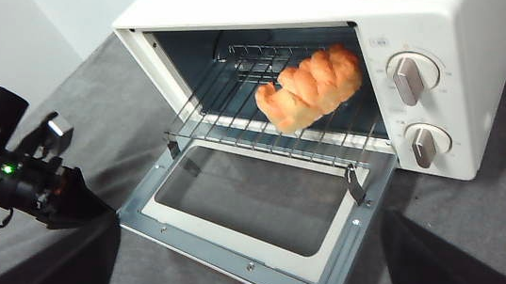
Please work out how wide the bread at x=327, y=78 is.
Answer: 2.0 in.
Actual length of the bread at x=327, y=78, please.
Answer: 4.0 in.
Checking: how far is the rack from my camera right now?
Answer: 21.7 in.
